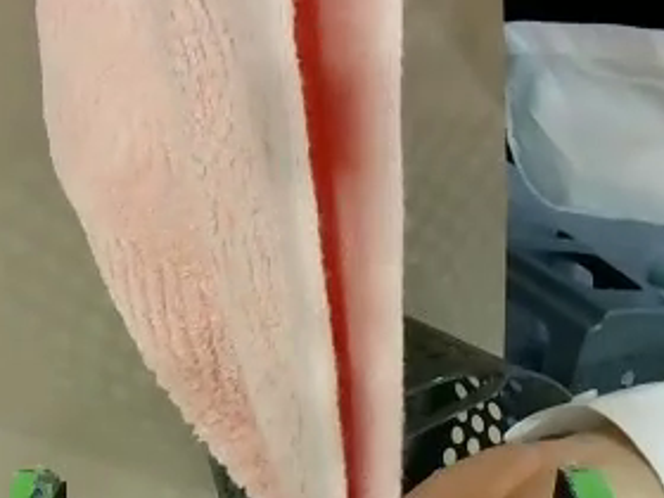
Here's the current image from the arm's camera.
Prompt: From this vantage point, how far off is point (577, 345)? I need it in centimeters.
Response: 139.9 centimeters or so.

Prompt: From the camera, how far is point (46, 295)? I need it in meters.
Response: It's about 0.563 meters away.

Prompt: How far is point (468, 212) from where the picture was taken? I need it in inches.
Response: It's 26.5 inches away.

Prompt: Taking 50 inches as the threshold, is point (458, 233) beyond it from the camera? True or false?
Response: False.

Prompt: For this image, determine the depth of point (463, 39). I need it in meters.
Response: 0.630 meters or so.

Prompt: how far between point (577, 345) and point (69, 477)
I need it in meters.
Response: 1.001 meters or so.

